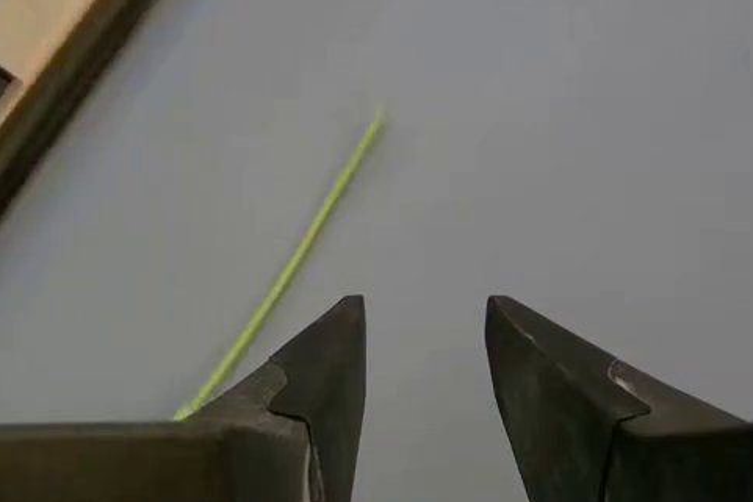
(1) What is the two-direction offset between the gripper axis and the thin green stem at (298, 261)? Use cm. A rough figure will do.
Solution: Move the gripper 5 cm left and 4 cm down.
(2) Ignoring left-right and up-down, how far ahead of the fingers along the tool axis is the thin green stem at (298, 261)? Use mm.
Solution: Something like 133 mm.
